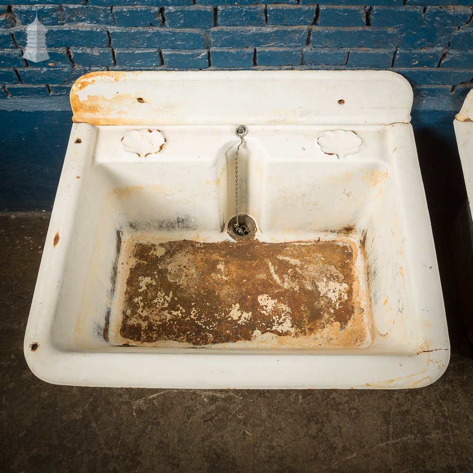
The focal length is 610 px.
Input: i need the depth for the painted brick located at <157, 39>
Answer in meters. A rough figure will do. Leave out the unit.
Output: 1.25
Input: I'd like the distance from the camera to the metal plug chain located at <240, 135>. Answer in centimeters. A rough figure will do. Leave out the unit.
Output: 130
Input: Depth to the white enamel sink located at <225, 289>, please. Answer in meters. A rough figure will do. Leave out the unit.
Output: 1.37
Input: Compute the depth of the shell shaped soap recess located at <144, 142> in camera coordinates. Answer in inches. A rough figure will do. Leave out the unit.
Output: 51
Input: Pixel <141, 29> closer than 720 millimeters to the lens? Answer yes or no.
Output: No.
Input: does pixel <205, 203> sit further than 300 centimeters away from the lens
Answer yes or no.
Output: No.
